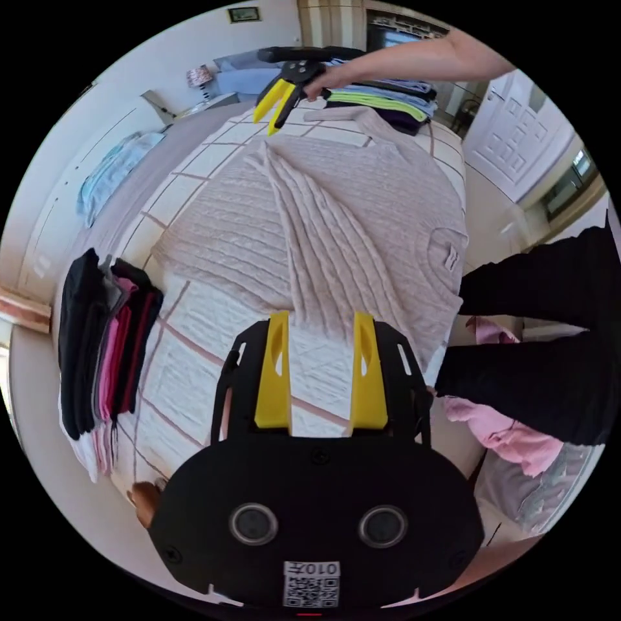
From the camera, how far is the point at (x=433, y=367), in mm? No need to be exact.
272 mm
is the point at (x=309, y=360) more distant from the lens than the point at (x=291, y=178)
Reply YES or NO.
NO
From where this photo was taken, how far away is the point at (x=391, y=216), in mm? No need to be exact.
303 mm
How far does the camera sit from the point at (x=260, y=197), in mm? No need to be exact.
332 mm
From this vantage point, how far off is the point at (x=259, y=270), in mm? No need to be exact.
300 mm
Taking depth into account, what's the distance between the point at (x=433, y=367) and the point at (x=391, y=216), in mm? No need to be exact.
294 mm
